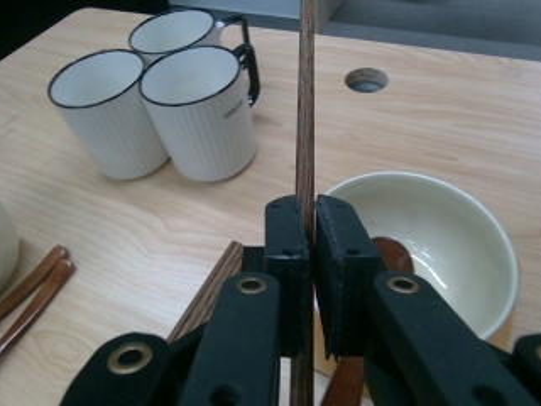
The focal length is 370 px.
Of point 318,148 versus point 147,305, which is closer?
point 147,305

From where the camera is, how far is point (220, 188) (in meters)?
0.350

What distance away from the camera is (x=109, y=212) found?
350mm

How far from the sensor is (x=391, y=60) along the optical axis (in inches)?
17.44

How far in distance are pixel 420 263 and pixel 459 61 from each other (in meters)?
0.286

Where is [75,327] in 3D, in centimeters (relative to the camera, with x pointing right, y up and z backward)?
(-15.0, -9.6, -28.2)

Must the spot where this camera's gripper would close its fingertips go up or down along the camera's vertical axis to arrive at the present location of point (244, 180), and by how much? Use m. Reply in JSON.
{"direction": "up", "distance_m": 0.028}

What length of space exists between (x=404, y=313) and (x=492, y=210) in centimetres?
28.4

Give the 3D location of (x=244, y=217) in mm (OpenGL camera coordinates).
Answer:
(-23, -13, -326)

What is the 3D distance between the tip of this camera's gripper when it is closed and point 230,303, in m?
0.052

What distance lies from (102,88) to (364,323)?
1.204 feet

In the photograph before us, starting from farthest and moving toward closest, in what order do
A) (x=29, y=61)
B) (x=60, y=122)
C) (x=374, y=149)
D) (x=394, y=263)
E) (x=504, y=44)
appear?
(x=504, y=44), (x=29, y=61), (x=60, y=122), (x=374, y=149), (x=394, y=263)

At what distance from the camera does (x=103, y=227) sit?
339 mm

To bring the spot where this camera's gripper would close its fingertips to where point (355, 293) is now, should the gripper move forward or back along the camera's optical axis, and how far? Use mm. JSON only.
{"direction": "back", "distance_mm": 36}

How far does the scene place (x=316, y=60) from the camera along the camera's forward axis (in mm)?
463

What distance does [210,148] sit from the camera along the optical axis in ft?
1.035

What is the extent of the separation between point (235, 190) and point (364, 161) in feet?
0.409

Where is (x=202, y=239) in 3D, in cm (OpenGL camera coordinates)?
(-5.9, -3.1, -31.7)

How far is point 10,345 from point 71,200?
0.142m

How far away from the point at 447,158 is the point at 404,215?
114 mm

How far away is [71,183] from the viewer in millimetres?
381

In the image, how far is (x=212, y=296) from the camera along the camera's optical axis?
0.915 ft

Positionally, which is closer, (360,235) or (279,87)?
(360,235)

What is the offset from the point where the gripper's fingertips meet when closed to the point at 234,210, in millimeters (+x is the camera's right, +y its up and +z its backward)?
(-43, 0, -219)

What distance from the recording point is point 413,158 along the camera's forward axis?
0.342 meters

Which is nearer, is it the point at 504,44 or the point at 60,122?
the point at 60,122

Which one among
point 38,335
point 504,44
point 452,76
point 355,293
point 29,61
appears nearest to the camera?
point 355,293
